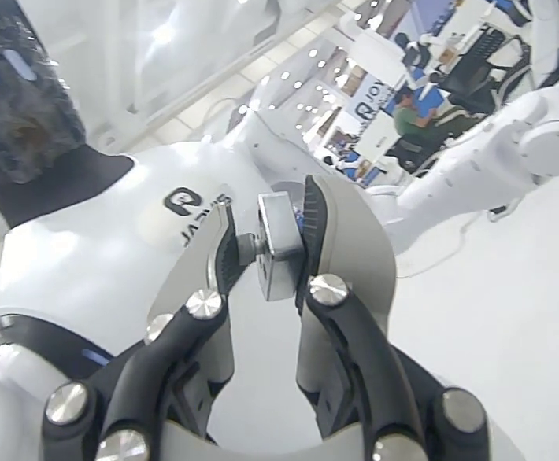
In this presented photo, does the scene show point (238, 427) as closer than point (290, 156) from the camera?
Yes

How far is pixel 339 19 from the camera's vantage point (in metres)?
5.303

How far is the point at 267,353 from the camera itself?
379 millimetres

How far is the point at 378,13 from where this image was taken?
5.428m

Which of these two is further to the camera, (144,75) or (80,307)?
(144,75)

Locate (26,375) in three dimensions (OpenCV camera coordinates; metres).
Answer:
(-0.228, 0.128, 0.327)

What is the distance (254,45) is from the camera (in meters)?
4.831

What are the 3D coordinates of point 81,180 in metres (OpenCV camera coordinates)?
(-0.236, -0.061, 0.408)

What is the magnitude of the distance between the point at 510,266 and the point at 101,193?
79.14 inches

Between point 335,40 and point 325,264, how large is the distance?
6.025 meters

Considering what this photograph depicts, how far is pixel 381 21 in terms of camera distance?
538.1 centimetres

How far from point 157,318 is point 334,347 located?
4.2 centimetres

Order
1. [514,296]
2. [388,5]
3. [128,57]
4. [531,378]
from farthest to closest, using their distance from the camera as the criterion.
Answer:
[388,5] → [128,57] → [514,296] → [531,378]

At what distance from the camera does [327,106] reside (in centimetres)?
544.3

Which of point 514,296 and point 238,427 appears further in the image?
point 514,296

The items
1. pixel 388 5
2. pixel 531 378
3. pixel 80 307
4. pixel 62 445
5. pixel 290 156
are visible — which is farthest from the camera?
pixel 388 5

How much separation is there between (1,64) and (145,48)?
380.8 cm

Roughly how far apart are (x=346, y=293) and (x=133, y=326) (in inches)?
11.36

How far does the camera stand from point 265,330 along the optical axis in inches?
15.08

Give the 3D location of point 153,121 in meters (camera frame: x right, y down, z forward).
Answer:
(-1.556, -1.359, 4.168)

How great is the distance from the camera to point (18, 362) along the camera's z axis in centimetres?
33.2

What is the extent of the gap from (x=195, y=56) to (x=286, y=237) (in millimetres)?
4809

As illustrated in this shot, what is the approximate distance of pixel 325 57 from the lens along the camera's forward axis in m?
5.313
